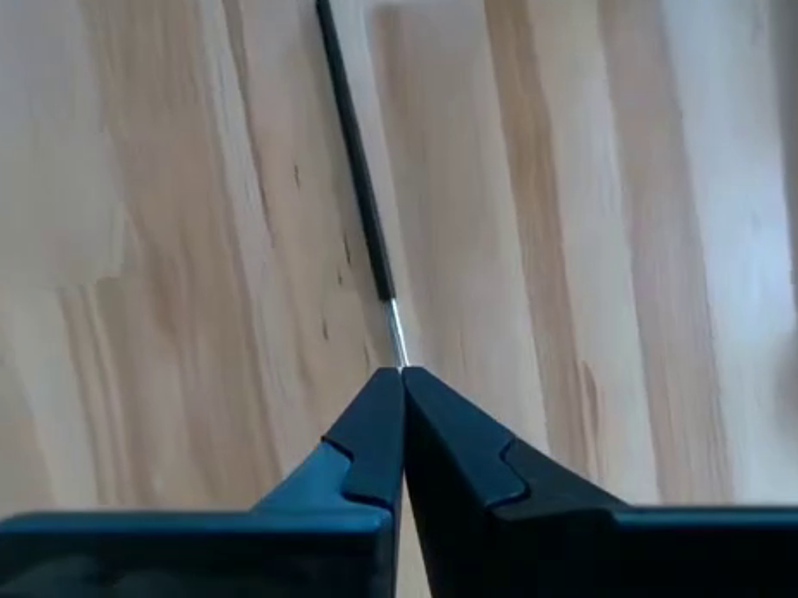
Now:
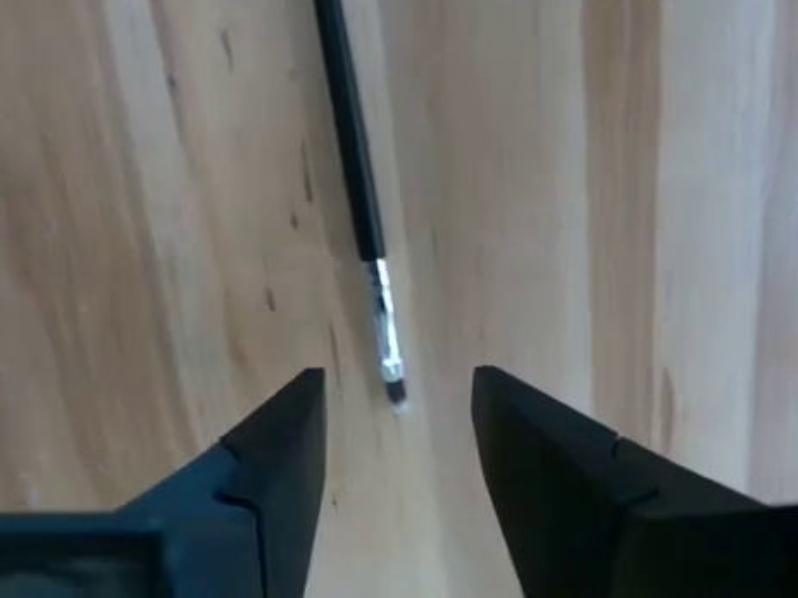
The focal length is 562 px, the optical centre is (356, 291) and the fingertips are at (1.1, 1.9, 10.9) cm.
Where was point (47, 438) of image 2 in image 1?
[170, 439]
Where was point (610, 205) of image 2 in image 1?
[535, 253]
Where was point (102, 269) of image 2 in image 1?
[215, 314]
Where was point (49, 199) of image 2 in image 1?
[181, 268]
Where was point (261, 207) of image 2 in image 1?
[318, 270]
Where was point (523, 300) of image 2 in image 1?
[486, 320]
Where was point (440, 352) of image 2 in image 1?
[436, 359]
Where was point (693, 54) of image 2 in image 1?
[572, 156]
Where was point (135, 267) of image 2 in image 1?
[236, 312]
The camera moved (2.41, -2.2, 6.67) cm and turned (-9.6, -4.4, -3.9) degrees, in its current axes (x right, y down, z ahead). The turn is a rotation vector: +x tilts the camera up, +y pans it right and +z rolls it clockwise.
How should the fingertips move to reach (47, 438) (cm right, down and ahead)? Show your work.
Same point in image 1: (170, 439)
Lens distortion: small
Corrected for the turn = (170, 439) rotated by (9.6, 4.4, 3.9) degrees = (215, 329)
Disparity in x = 215 − 47 = 168 px
Pixels from centre = 215 − 356 = -141 px
Depth = (focal length × move right − pixels from centre × move ahead) ÷ disparity = (562 × 2.41 − (-141) × 6.67) ÷ 168 = (1354.42 − (-940.47)) ÷ 168 = 2294.89 ÷ 168 = 13.7 cm
Right of the camera = (x − centre x) × depth ÷ focal length = (47 − 356) × 13.7 ÷ 562 = -7.5 cm
Down from the camera = (y − centre y) × depth ÷ focal length = (438 − 291) × 13.7 ÷ 562 = 3.6 cm
From the fingertips = (right, down, depth) − fingertips = (-7.5, 3.6, 13.7) − (1.1, 1.9, 10.9) = (-8.6, 1.7, 2.8) cm
Between the fingers? no
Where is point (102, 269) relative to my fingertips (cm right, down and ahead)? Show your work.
Same point in image 1: (215, 314)
Lens distortion: small
Corrected for the turn = (215, 314) rotated by (9.6, 4.4, 3.9) degrees = (261, 212)
Disparity in x = 261 − 102 = 159 px
Pixels from centre = 261 − 356 = -95 px
Depth = (focal length × move right − pixels from centre × move ahead) ÷ disparity = (562 × 2.41 − (-95) × 6.67) ÷ 159 = (1354.42 − (-633.65)) ÷ 159 = 1988.07 ÷ 159 = 12.5 cm
Right of the camera = (x − centre x) × depth ÷ focal length = (102 − 356) × 12.5 ÷ 562 = -5.6 cm
Down from the camera = (y − centre y) × depth ÷ focal length = (269 − 291) × 12.5 ÷ 562 = -0.5 cm
From the fingertips = (right, down, depth) − fingertips = (-5.6, -0.5, 12.5) − (1.1, 1.9, 10.9) = (-6.7, -2.4, 1.6) cm
Between the fingers? no
